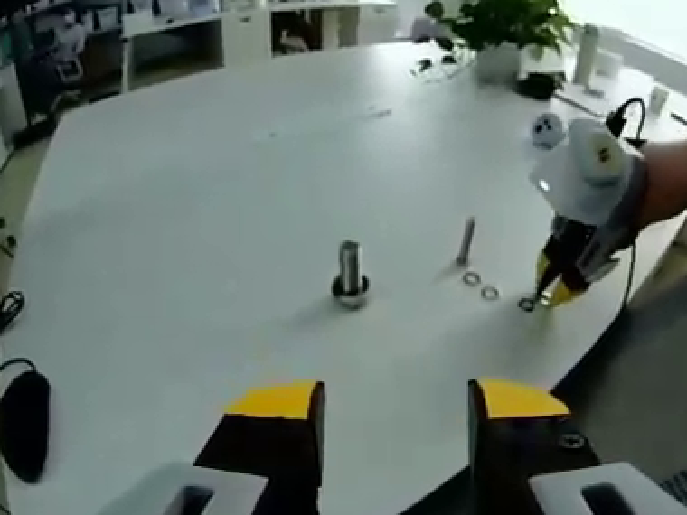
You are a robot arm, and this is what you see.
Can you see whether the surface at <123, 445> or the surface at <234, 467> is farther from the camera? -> The surface at <123, 445>
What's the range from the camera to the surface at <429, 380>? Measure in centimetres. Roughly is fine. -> About 31 centimetres
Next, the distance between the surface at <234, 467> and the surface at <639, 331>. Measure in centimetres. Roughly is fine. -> About 39 centimetres
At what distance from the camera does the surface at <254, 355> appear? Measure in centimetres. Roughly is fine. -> About 33 centimetres
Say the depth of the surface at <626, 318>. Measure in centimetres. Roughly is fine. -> About 33 centimetres
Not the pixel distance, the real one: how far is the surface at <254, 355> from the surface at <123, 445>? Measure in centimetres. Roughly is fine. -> About 15 centimetres
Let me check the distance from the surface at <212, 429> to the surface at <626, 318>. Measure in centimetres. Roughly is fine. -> About 42 centimetres
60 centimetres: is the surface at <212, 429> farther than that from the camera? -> No
